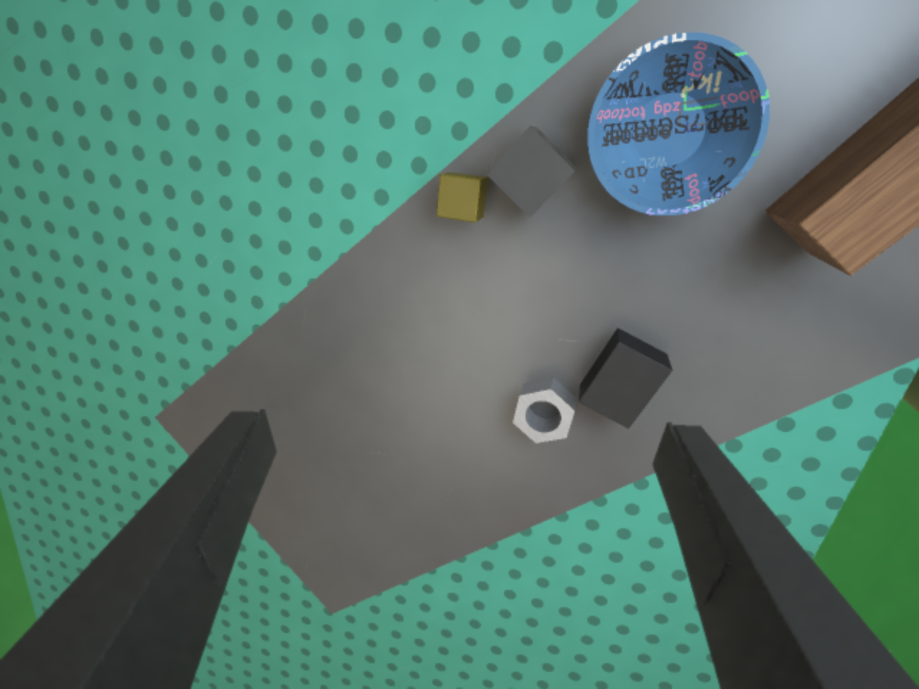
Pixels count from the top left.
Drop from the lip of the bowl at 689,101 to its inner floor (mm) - 26 mm
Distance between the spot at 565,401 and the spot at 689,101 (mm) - 192 mm
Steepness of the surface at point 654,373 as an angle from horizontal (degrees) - 0 deg
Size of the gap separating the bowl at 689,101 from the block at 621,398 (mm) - 78 mm
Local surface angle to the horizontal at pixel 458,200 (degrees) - 0 deg
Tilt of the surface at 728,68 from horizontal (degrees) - 54 deg
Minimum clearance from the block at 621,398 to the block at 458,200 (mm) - 115 mm
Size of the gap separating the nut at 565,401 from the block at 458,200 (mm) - 121 mm
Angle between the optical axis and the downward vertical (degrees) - 26 deg
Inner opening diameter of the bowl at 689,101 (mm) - 81 mm
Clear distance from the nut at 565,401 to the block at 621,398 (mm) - 9 mm
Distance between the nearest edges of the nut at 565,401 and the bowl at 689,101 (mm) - 127 mm
